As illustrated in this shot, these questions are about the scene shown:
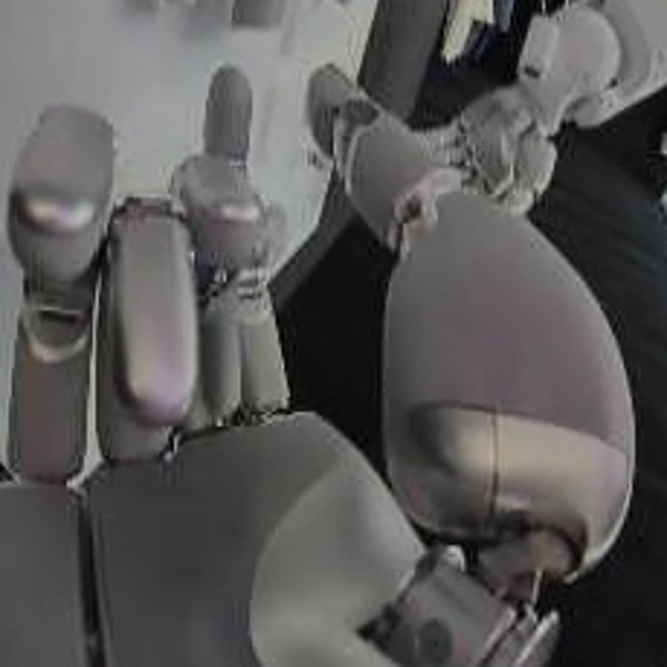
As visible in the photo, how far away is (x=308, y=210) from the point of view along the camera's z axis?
0.43 meters

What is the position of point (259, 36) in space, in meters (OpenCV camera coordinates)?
(-0.040, -0.130, 0.183)

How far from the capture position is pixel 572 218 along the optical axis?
1.79 metres

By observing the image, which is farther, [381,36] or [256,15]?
[381,36]

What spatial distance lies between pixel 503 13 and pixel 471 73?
0.43 metres

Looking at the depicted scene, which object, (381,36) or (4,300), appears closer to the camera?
(4,300)

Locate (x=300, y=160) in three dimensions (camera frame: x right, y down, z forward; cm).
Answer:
(-2.9, -12.4, 33.4)

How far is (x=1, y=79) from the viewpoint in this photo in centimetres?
7.9

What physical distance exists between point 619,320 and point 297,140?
1582 mm

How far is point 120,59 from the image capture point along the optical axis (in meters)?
0.12

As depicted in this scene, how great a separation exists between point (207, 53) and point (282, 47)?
7.0cm

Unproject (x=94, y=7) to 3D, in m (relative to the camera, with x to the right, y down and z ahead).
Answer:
(-0.081, -0.084, 0.093)

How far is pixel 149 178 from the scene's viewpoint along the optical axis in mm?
168

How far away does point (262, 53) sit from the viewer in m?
0.20

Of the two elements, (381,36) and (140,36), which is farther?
(381,36)

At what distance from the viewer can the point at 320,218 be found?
500 millimetres

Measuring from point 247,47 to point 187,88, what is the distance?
1.81 inches

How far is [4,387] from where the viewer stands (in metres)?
0.14

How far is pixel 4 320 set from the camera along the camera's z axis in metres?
0.13

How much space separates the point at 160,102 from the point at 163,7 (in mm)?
38

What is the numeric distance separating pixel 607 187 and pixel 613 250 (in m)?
0.61
